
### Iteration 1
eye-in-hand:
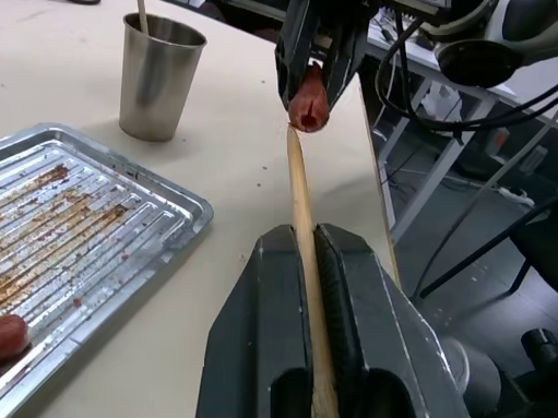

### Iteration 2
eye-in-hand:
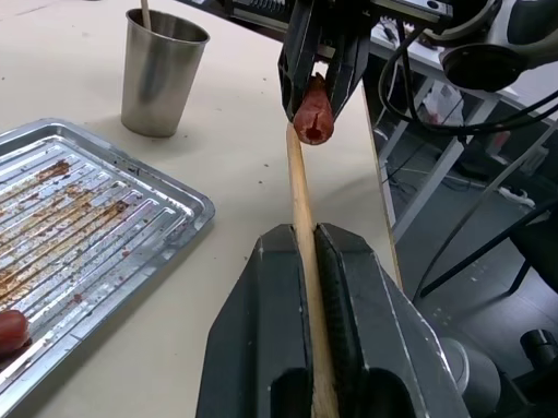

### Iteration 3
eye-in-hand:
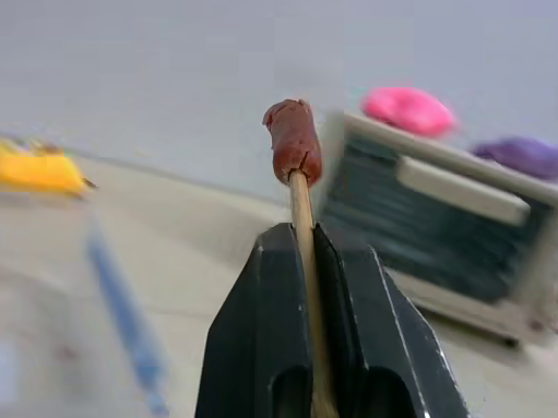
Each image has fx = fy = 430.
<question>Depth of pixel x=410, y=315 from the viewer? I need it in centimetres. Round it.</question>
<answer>7</answer>
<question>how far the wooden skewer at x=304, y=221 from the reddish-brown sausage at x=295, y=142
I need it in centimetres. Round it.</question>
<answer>4</answer>
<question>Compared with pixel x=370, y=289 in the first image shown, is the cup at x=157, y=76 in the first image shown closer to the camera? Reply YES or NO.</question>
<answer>NO</answer>
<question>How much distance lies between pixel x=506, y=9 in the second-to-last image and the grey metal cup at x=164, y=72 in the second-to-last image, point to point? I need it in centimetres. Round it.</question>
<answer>28</answer>
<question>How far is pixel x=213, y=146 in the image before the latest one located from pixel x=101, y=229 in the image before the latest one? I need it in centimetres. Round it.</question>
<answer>16</answer>
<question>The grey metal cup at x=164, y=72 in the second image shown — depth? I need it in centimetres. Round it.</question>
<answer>33</answer>
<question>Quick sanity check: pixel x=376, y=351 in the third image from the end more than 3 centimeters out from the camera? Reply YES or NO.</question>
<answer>YES</answer>
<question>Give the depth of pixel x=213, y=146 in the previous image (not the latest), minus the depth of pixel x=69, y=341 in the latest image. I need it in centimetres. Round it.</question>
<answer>15</answer>
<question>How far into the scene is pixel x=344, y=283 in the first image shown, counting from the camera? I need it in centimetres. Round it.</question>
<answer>7</answer>
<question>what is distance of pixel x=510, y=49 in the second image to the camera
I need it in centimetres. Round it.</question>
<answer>35</answer>
